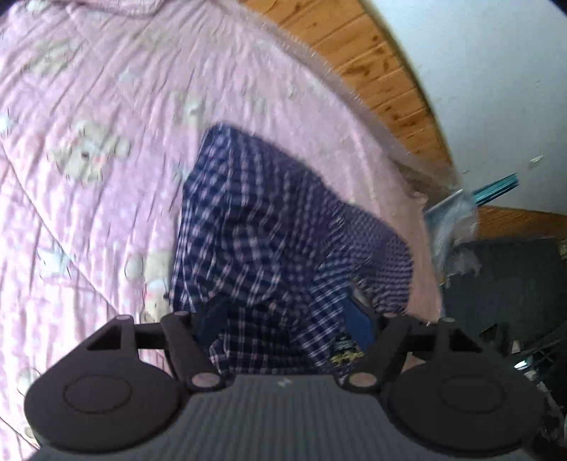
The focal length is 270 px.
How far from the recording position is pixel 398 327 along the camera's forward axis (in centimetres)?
8.6

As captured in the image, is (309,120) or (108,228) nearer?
(108,228)

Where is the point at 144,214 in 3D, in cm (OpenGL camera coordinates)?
(-11.2, 2.0, -18.9)

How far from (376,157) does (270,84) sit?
411 millimetres

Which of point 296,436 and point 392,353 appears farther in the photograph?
point 392,353

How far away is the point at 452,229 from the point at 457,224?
0.039 metres

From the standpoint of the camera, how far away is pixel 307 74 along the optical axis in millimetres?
479

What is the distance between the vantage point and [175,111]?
0.776 feet

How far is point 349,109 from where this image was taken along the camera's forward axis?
0.603 metres

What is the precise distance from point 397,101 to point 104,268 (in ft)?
2.442

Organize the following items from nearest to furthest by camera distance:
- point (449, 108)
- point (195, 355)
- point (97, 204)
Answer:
point (195, 355) → point (97, 204) → point (449, 108)

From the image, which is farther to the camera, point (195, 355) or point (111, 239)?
point (111, 239)

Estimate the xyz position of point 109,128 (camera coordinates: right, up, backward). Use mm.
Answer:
(-153, 97, -178)

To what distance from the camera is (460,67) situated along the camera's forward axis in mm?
488

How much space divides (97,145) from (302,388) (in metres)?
0.224

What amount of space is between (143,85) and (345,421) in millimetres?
303

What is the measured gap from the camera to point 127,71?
19.5 centimetres

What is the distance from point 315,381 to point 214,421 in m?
0.027

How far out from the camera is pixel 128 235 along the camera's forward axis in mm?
176

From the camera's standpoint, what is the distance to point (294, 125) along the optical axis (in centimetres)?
37.4

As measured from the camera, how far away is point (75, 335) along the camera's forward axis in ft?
0.407

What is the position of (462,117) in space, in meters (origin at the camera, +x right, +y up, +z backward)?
(0.580, 0.398, -0.652)

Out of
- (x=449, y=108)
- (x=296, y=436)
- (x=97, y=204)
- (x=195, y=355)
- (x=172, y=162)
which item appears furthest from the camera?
(x=449, y=108)
